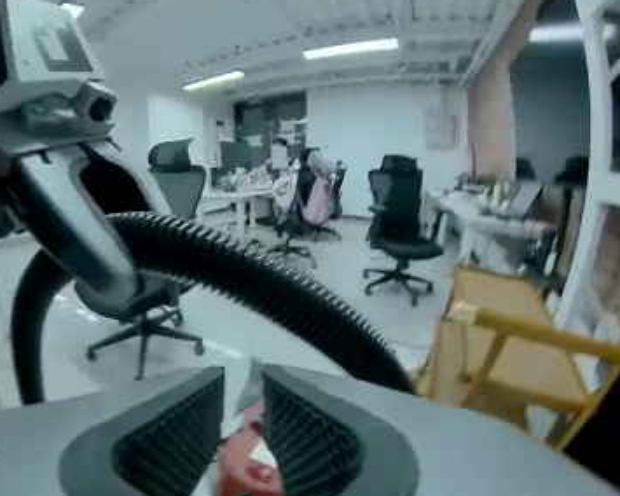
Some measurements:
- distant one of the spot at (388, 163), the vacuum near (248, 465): The spot at (388, 163).
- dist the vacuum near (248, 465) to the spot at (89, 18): 3.92 m.
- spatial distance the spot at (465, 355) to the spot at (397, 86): 5.30 m.
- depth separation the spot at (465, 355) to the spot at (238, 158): 2.36 m.
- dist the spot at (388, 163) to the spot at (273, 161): 1.91 m.
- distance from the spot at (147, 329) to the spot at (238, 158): 2.21 m.
